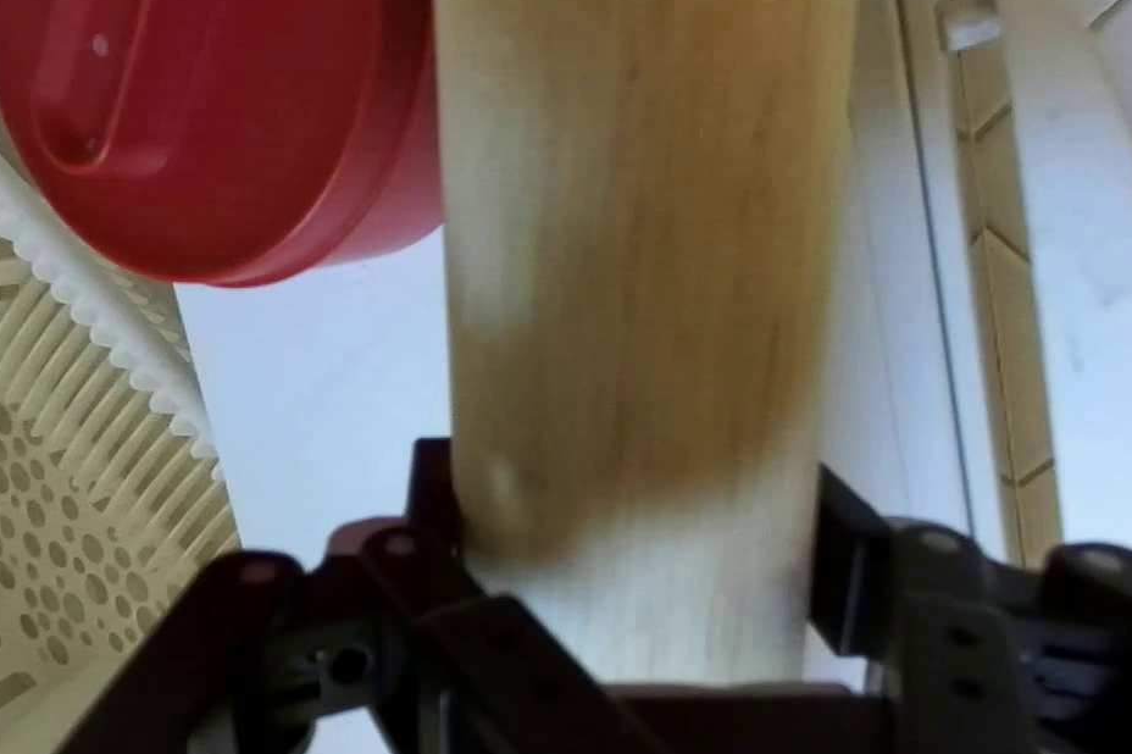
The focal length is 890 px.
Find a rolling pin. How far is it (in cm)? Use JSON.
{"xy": [643, 50], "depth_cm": 10.2}
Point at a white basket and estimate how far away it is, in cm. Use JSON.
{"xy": [4, 522], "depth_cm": 70.4}
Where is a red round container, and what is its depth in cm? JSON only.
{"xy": [210, 59], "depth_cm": 18.4}
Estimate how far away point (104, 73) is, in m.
0.189
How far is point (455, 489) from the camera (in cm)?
13.8
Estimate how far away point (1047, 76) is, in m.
0.165
